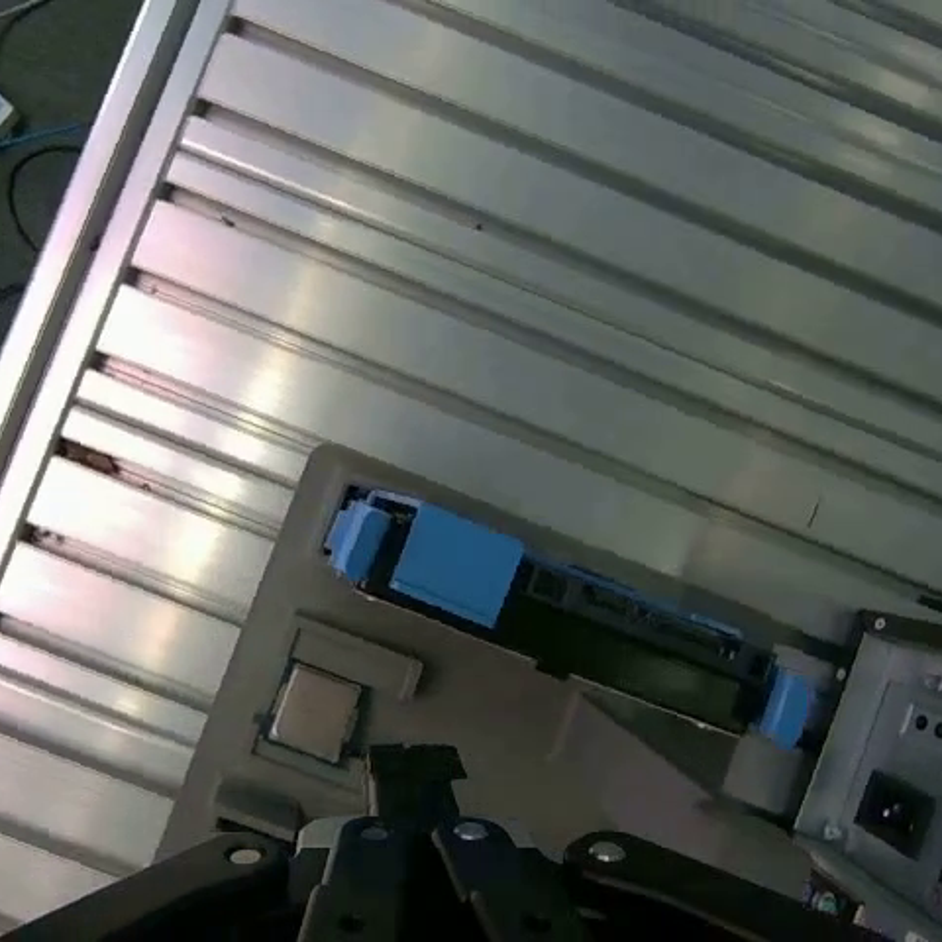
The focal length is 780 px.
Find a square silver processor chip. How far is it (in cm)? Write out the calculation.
Location: (316, 705)
Edges: (277, 699), (351, 726)
Span in the image = sqrt((351 - 277)^2 + (726 - 699)^2) = 79 px
Real span: about 3.2 cm
Depth = focal length * real span / span in the image = 780 * 3.2 / 79 = 31.6 cm
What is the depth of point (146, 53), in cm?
33.7
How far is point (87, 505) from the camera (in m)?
0.336
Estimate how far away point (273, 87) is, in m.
0.342
